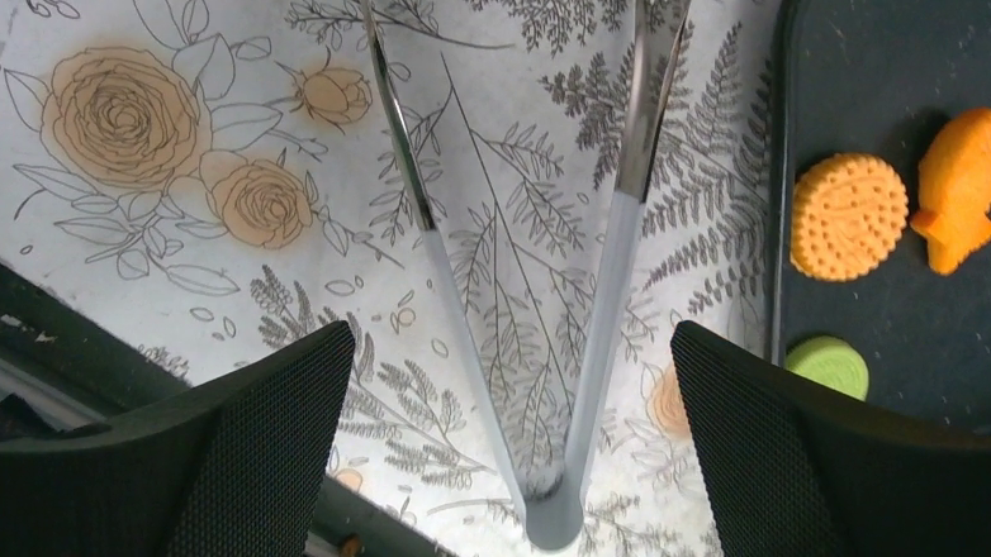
### How distant is the round orange cookie near (849, 199) from the gripper fingertips in mm? Just the number.
135

### Quick check: fingertips to the black tray near (916, 31), along the approach axis, how far in mm? Just the number.
108

### Please find the distance between the orange fish near (965, 163) and the gripper's fingertips. Use mm. Just the number.
177

